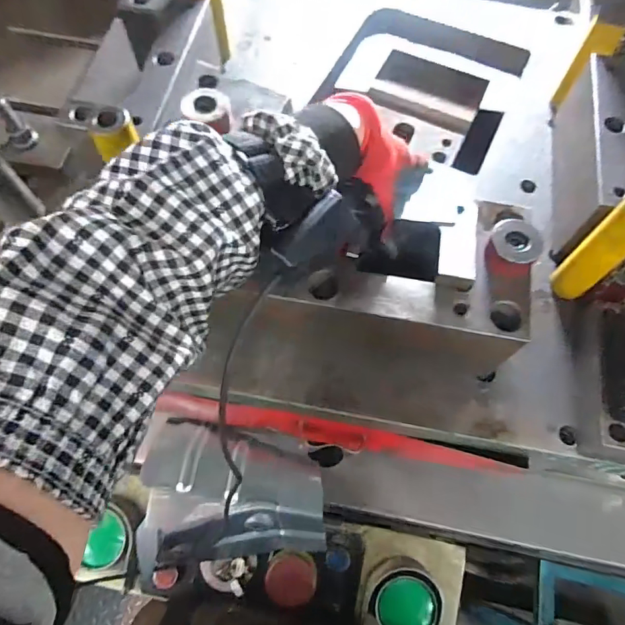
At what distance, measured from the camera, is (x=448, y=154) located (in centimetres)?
67.8

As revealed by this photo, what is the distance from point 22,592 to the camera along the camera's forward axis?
146 millimetres

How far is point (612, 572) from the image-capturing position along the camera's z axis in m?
0.814

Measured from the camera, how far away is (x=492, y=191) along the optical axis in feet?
1.884

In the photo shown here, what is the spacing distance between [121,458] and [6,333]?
2.84 inches

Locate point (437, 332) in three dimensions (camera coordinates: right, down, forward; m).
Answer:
(0.135, 0.023, 0.491)

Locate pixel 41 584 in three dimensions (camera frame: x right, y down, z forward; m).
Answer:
(-0.094, 0.095, 0.154)

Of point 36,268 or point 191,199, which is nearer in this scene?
point 36,268

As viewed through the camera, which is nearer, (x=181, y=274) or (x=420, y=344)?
(x=181, y=274)

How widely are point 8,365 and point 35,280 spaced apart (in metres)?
0.039

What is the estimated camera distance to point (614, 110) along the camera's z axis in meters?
0.502

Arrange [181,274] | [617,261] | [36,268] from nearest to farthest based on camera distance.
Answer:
1. [36,268]
2. [181,274]
3. [617,261]

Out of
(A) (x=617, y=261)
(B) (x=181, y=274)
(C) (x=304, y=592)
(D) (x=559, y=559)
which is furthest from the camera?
(D) (x=559, y=559)

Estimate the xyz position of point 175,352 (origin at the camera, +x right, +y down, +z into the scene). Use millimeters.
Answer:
(-68, 20, 226)

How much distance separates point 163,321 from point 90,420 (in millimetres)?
63

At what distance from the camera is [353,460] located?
571 millimetres

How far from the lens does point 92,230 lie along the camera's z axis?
0.707 feet

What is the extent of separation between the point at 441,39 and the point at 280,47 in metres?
0.236

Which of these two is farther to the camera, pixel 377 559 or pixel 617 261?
pixel 377 559

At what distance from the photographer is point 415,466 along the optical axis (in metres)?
0.577

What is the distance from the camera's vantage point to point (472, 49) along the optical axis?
0.677m

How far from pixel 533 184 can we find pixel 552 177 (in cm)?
2.9

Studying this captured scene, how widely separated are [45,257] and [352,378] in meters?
0.345
